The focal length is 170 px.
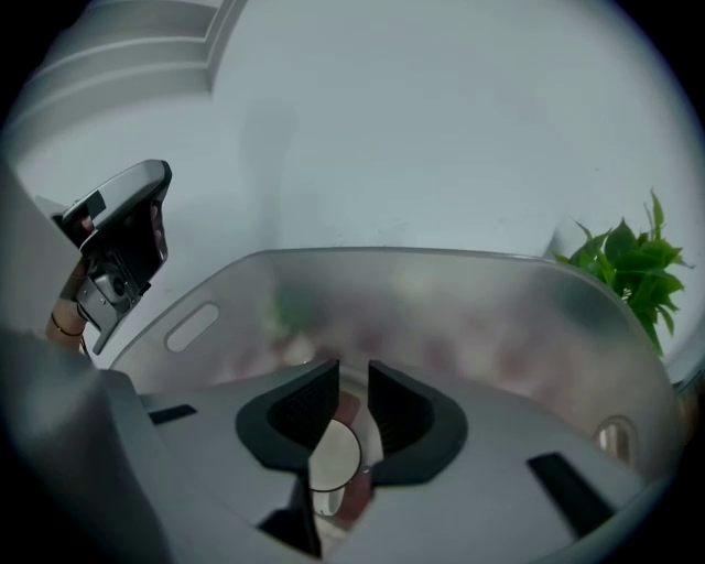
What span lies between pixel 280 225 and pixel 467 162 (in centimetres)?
52.7

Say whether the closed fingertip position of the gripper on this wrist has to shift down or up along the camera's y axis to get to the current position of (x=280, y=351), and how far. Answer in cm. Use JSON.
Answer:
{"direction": "down", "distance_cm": 11.0}

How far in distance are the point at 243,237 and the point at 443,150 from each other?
679 millimetres

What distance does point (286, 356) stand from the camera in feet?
1.08

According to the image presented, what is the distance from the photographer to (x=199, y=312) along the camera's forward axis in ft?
0.55

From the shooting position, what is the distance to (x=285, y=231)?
1.688ft

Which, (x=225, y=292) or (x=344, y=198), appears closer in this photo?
(x=225, y=292)

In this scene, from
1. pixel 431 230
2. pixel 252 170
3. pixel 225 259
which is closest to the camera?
pixel 431 230

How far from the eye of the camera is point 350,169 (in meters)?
0.32

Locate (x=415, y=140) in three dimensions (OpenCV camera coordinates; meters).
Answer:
(0.113, -0.251, 0.239)

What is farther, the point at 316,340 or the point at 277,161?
the point at 277,161

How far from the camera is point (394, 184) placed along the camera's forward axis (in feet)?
1.00

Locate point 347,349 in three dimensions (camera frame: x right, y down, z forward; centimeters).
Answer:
(-1.1, 12.9, 28.8)

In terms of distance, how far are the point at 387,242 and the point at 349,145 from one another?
0.23 meters

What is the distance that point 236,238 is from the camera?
544 millimetres

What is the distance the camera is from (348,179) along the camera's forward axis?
33.7cm

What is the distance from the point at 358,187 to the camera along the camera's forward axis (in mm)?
341

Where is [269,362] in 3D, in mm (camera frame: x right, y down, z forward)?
(-184, 184, 318)

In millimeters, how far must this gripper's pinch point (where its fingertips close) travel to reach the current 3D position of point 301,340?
275

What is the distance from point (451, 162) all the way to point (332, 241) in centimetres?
34.0

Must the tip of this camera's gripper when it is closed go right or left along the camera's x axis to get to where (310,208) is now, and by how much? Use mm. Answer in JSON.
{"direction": "left", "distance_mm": 112}

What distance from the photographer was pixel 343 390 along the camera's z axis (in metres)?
0.26

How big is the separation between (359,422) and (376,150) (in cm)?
48.5

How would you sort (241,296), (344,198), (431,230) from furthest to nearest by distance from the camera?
(344,198) > (431,230) > (241,296)

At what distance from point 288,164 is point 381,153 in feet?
0.83

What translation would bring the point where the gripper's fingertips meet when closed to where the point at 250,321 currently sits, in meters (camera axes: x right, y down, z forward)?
(-0.183, 0.025, 0.168)

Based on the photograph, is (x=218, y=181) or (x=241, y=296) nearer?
(x=241, y=296)
